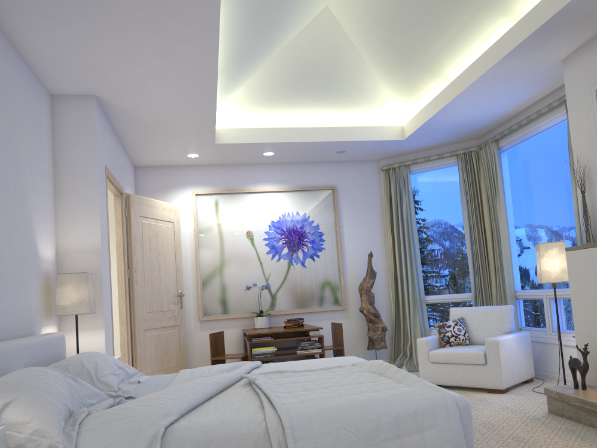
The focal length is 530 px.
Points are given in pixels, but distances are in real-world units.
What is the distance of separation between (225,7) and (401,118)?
2.77 meters

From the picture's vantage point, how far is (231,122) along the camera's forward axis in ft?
18.0

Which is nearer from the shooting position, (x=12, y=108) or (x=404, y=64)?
(x=12, y=108)

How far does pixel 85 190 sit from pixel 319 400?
2.65m

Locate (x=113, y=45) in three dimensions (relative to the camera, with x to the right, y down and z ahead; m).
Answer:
(-1.11, -1.07, 3.24)

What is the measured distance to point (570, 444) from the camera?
286cm

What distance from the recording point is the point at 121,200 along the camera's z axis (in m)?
5.03

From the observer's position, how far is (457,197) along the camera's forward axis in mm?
6009

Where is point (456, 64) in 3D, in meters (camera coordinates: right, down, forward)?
(1.34, -1.34, 4.54)

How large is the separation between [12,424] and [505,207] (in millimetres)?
4867

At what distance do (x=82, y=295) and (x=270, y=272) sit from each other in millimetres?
2867

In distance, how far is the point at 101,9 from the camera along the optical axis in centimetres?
286

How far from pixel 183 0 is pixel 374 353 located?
452cm

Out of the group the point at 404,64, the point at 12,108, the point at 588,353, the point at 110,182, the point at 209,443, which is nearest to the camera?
the point at 209,443

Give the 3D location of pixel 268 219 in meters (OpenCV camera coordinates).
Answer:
(-0.35, -0.05, 6.16)

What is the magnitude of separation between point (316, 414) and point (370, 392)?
0.93 feet

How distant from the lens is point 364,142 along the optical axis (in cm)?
567

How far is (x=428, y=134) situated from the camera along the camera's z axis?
5550 mm

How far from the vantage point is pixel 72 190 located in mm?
3823

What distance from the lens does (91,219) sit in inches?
150

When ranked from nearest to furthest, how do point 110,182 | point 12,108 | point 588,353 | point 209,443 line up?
point 209,443, point 12,108, point 588,353, point 110,182

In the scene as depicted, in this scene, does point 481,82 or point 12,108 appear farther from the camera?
point 481,82

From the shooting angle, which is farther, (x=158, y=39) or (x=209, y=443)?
(x=158, y=39)
